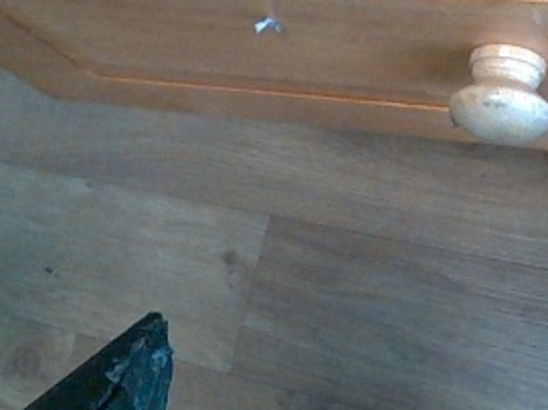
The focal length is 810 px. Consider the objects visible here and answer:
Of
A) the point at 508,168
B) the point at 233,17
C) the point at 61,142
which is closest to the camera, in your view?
the point at 233,17

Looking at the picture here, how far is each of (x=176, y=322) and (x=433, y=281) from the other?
18.4cm

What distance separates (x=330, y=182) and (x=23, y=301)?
0.818 ft

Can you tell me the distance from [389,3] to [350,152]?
391 millimetres

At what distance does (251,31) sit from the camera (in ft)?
0.70

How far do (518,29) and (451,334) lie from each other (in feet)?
1.19

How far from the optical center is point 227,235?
1.938 ft

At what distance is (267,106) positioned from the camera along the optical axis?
0.27 metres

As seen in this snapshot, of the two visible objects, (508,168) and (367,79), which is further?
(508,168)

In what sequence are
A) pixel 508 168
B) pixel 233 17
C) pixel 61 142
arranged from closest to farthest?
pixel 233 17 → pixel 508 168 → pixel 61 142

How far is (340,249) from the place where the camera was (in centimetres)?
55.4

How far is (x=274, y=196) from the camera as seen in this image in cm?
58.4

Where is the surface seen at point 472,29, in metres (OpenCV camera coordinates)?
(0.046, -0.041, 0.182)

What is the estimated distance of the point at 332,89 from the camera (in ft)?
0.81

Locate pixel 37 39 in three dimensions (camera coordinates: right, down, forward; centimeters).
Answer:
(-7.2, -5.2, 26.3)

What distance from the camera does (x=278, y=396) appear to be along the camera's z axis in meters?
0.55

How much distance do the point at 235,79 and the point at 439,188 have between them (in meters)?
0.31

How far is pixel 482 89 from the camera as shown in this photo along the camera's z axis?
181 millimetres

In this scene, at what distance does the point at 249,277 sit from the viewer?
575 mm

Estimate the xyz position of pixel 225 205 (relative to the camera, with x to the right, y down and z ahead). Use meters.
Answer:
(-0.033, -0.001, 0.598)

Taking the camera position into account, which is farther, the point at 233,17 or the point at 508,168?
the point at 508,168

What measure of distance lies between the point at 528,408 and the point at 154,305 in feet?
0.89
